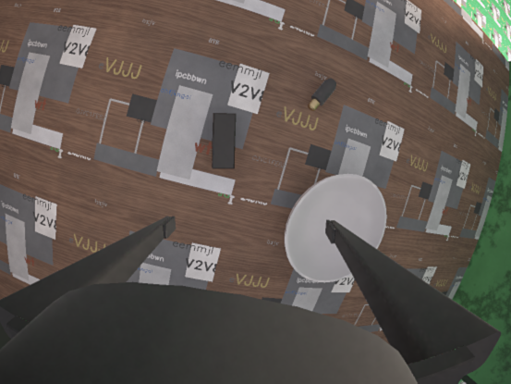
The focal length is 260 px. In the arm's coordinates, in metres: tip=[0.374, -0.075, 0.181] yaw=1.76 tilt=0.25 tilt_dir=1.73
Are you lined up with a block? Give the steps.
Block: at (223, 141)
Going straight down, the gripper lands at: (225, 177)
Error right in the picture ≈ -0.003 m
Error up in the picture ≈ 0.046 m
Picture right, in the arm's axes = (cos(yaw), sin(yaw)) = (cos(1.76), sin(1.76)) = (-0.188, 0.982)
Picture up, in the arm's axes = (-sin(yaw), cos(yaw)) = (-0.982, -0.188)
Move = error right * picture right + error up * picture up = -0.003 * (-0.188, 0.982) + 0.046 * (-0.982, -0.188) = (-0.045, -0.012) m
Goal = tip + move = (0.374, -0.075) + (-0.045, -0.012) = (0.329, -0.087) m
Length of the move = sqrt((-0.045)^2 + (-0.012)^2) = 0.047 m
Lined up (within 0.02 m)? 0.047 >= 0.02, so no
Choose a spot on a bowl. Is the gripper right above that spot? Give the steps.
Bowl: at (342, 206)
Going straight down, the gripper lands at: (225, 177)
Error right in the picture ≈ 0.165 m
Error up in the picture ≈ -0.048 m
Picture right, in the arm's axes = (cos(yaw), sin(yaw)) = (cos(1.76), sin(1.76)) = (-0.188, 0.982)
Picture up, in the arm's axes = (-sin(yaw), cos(yaw)) = (-0.982, -0.188)
Move = error right * picture right + error up * picture up = 0.165 * (-0.188, 0.982) + (-0.048) * (-0.982, -0.188) = (0.016, 0.171) m
Goal = tip + move = (0.374, -0.075) + (0.016, 0.171) = (0.390, 0.096) m
Length of the move = sqrt(0.016^2 + 0.171^2) = 0.172 m
Lined up (within 0.02 m)? 0.172 >= 0.02, so no
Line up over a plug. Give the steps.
Plug: at (322, 93)
Going straight down, the gripper lands at: (225, 177)
Error right in the picture ≈ 0.118 m
Error up in the picture ≈ 0.107 m
Picture right, in the arm's axes = (cos(yaw), sin(yaw)) = (cos(1.76), sin(1.76)) = (-0.188, 0.982)
Picture up, in the arm's axes = (-sin(yaw), cos(yaw)) = (-0.982, -0.188)
Move = error right * picture right + error up * picture up = 0.118 * (-0.188, 0.982) + 0.107 * (-0.982, -0.188) = (-0.127, 0.096) m
Goal = tip + move = (0.374, -0.075) + (-0.127, 0.096) = (0.247, 0.021) m
Length of the move = sqrt((-0.127)^2 + 0.096^2) = 0.159 m
Lined up to begin with (within 0.02 m)? 0.159 >= 0.02, so no
